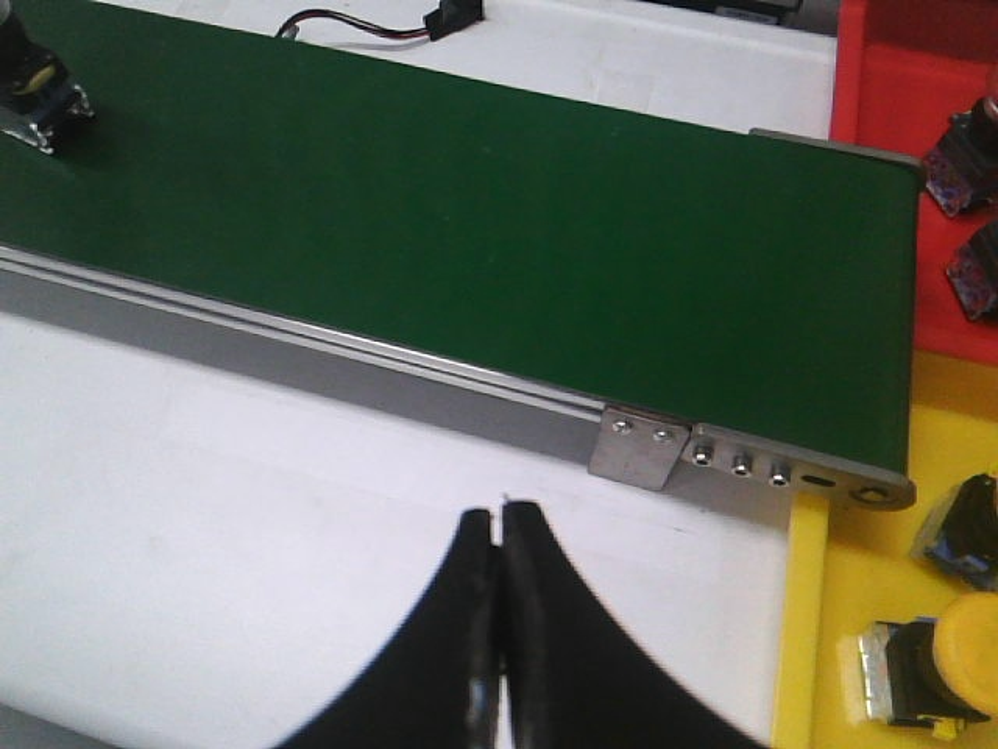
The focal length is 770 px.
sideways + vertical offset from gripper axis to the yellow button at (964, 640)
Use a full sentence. The lateral and vertical move bringing the gripper in line with the yellow button at (964, 640) is 0.143m right and 0.097m down.
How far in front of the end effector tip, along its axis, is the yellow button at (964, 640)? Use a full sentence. The forward offset of the yellow button at (964, 640) from the gripper's fingertips along the approach axis is 0.098m.
